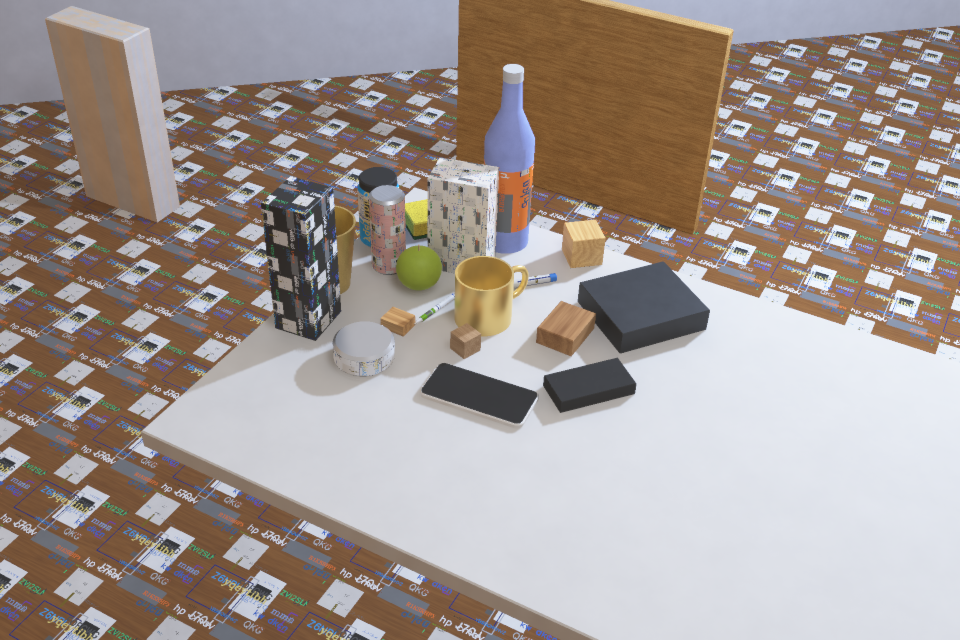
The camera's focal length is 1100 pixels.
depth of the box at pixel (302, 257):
148 cm.
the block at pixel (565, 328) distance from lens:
156 cm.
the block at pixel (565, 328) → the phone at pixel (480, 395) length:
17 cm.
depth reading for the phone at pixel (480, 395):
148 cm.
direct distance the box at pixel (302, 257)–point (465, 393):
29 cm.
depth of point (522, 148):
163 cm.
